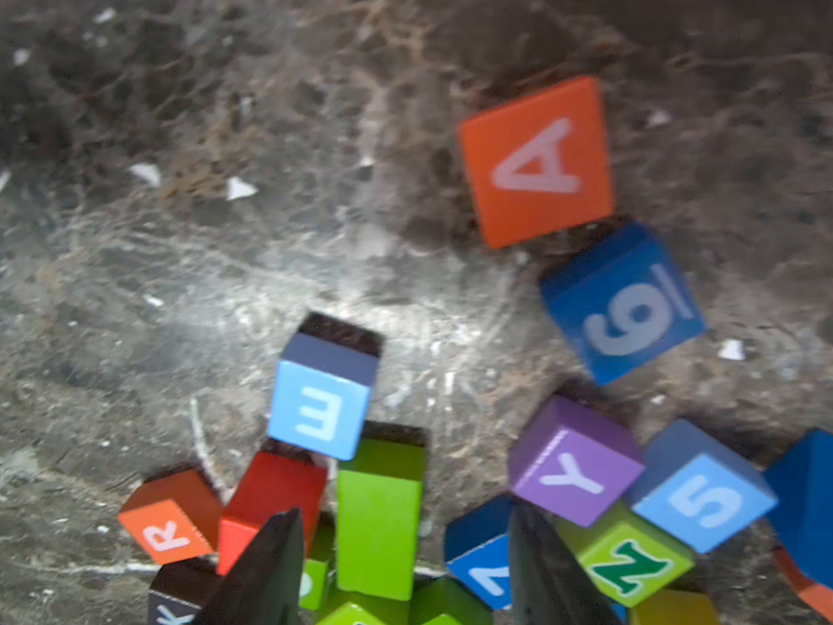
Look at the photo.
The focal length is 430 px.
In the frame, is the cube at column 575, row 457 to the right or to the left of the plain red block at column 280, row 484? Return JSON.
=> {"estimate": "right"}
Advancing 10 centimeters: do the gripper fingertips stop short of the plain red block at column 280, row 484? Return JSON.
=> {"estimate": false}
